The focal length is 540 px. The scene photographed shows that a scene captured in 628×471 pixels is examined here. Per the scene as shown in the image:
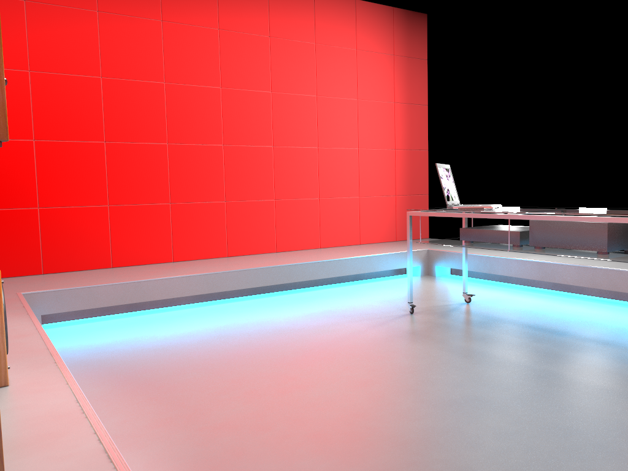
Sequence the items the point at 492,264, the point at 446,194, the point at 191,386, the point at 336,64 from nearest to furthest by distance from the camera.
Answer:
the point at 191,386
the point at 446,194
the point at 492,264
the point at 336,64

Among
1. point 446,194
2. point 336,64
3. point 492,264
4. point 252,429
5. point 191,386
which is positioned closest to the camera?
point 252,429

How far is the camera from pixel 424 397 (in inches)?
85.0

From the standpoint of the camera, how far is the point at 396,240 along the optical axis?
5.97m

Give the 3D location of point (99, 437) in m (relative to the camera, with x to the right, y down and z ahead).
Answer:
(-0.51, 0.48, 1.30)

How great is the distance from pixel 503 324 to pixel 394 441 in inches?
68.1

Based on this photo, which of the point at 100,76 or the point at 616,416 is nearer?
the point at 616,416

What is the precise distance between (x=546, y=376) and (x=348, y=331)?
116cm

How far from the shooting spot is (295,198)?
5.25m

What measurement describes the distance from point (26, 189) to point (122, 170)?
0.71 meters

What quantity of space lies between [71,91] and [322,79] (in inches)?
91.1

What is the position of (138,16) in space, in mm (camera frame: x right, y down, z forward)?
(-1409, -1759, 4362)

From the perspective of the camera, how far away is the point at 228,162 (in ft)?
15.9

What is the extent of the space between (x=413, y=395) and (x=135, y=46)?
11.7 feet

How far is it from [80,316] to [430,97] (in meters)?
4.29

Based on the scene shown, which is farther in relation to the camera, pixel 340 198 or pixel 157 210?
pixel 340 198

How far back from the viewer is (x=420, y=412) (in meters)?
2.01

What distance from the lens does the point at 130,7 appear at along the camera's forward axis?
14.2ft

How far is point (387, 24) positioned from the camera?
18.8 feet

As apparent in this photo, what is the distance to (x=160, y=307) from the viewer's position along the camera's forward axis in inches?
157

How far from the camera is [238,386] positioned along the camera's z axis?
7.65ft

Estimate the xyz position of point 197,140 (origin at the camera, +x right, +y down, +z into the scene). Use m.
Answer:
(-1.01, -0.82, 4.68)

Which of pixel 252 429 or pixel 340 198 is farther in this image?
pixel 340 198
